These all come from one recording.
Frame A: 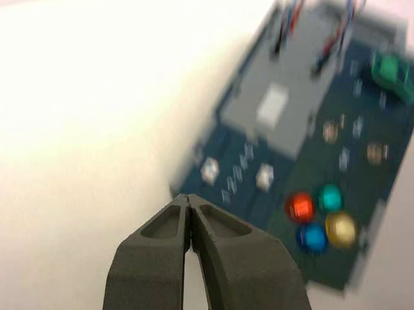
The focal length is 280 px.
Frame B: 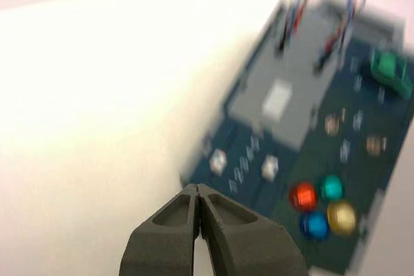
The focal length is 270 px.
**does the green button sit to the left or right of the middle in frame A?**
Right.

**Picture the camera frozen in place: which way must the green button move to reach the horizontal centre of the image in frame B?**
Left.

